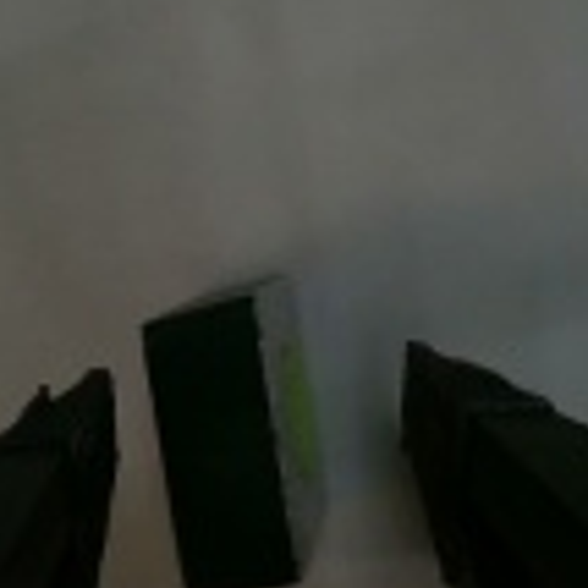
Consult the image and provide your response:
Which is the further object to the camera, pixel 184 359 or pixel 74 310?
pixel 74 310

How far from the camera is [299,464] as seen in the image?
15.1 cm

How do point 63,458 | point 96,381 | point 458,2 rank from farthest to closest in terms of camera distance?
point 458,2, point 96,381, point 63,458

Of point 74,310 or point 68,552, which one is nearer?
point 68,552

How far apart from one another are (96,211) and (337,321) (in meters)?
0.052

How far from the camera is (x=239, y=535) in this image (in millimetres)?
138

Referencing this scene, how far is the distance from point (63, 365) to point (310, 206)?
5.8 cm

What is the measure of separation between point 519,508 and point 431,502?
0.111 ft

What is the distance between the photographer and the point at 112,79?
0.172m

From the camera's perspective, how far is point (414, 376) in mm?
140

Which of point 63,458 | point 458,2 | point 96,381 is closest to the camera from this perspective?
point 63,458

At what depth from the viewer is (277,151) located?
0.552ft

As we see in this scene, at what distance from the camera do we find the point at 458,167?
16.3 centimetres

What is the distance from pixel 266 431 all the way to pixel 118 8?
7.5 centimetres

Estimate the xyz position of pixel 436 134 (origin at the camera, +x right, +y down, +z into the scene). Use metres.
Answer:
(0.026, -0.022, 0.163)

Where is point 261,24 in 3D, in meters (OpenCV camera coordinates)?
(-0.007, -0.039, 0.167)

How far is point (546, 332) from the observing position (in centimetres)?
16.3

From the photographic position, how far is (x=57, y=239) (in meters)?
0.176

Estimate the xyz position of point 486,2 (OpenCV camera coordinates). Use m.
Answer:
(0.035, -0.040, 0.161)

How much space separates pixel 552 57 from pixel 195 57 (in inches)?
2.63

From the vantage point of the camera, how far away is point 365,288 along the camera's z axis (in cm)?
16.7
